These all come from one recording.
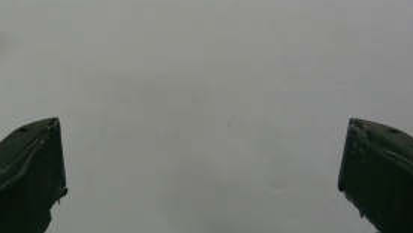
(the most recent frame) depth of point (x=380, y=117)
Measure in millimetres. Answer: 182 mm
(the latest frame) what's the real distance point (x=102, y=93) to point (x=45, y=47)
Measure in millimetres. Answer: 55 mm
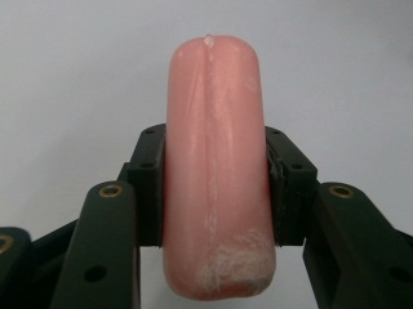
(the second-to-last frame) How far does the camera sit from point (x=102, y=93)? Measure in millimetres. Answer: 175 mm
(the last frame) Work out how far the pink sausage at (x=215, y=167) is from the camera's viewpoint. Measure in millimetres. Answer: 81 mm
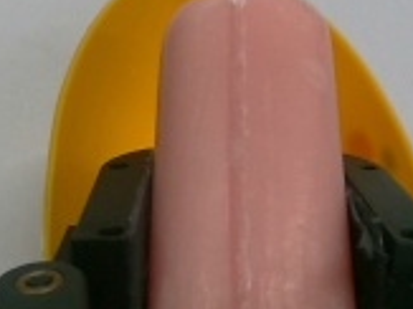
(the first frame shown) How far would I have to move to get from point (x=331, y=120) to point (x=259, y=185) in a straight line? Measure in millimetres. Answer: 57 mm
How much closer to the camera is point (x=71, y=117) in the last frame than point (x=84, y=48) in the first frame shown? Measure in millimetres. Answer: 84 mm
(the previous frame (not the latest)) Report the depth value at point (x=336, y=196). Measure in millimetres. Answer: 76 mm
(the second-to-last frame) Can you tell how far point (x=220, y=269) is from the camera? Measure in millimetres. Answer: 74 mm
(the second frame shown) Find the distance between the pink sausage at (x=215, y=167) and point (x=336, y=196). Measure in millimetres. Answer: 33 mm
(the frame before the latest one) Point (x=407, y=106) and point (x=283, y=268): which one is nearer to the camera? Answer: point (x=283, y=268)
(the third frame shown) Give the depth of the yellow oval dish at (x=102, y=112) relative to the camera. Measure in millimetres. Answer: 121 mm
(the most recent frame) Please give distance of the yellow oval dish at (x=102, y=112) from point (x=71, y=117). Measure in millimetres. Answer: 12 mm
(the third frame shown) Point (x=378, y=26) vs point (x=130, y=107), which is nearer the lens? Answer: point (x=130, y=107)
